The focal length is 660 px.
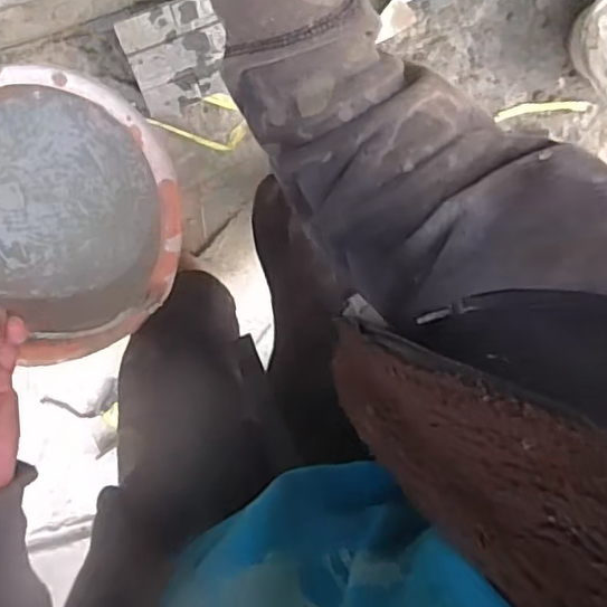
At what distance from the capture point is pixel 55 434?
1.304m

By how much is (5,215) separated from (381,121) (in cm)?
36.2

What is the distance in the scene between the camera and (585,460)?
244mm

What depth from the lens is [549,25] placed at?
120.3cm

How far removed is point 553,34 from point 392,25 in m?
0.302

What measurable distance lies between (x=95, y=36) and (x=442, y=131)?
2.919 feet

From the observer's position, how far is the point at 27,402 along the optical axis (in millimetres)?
1263

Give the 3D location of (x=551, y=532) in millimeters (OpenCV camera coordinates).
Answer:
(72, 65, 245)

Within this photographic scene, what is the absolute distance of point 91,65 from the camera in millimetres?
1075

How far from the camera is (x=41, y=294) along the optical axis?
571 mm

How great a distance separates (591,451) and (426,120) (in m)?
0.178

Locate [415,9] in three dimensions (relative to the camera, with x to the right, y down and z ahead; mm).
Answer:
(195, -518, 1133)

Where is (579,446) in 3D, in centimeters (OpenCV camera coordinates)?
(8.3, 4.0, 24.8)

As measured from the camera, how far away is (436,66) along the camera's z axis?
1.193 meters

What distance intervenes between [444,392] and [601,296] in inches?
2.96

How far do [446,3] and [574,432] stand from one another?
1077 mm

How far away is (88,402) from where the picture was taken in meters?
1.311

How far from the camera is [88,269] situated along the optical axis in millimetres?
575
